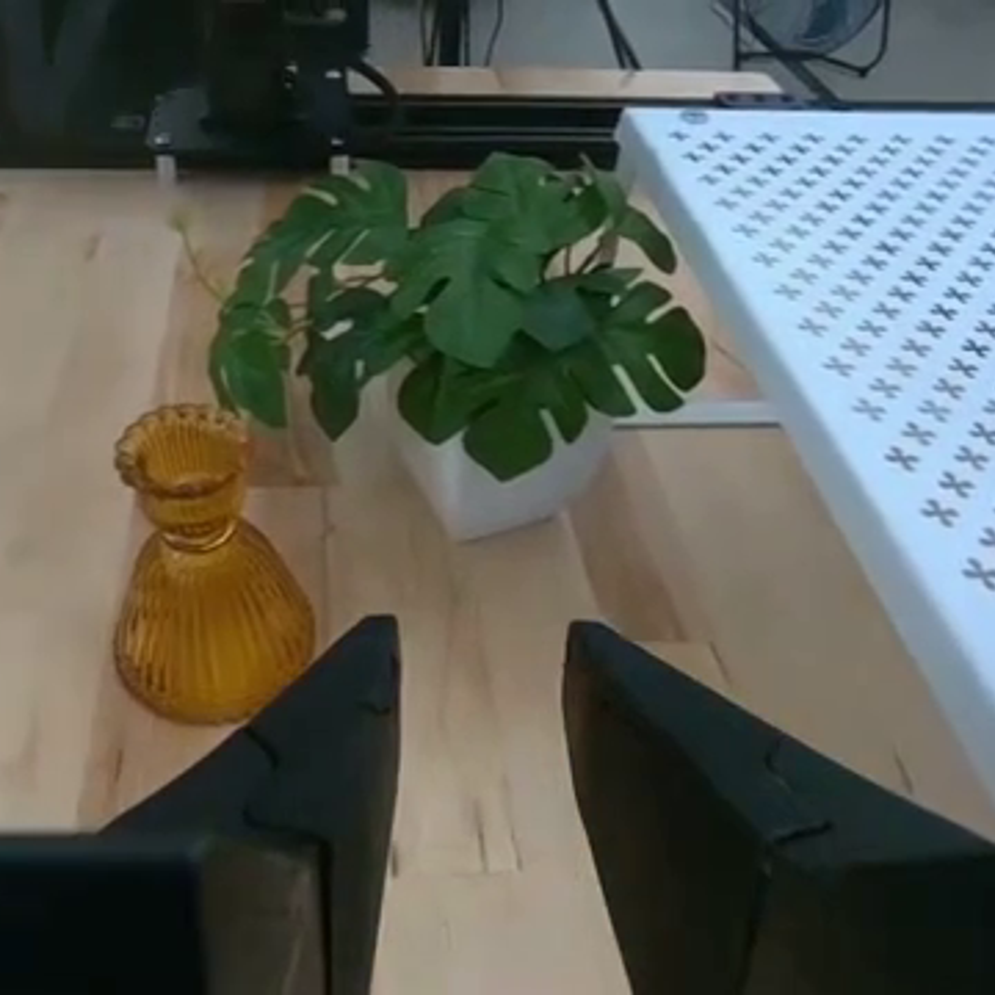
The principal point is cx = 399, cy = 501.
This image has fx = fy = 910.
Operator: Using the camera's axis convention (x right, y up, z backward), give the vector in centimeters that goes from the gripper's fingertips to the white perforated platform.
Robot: (15.1, 8.0, -13.6)
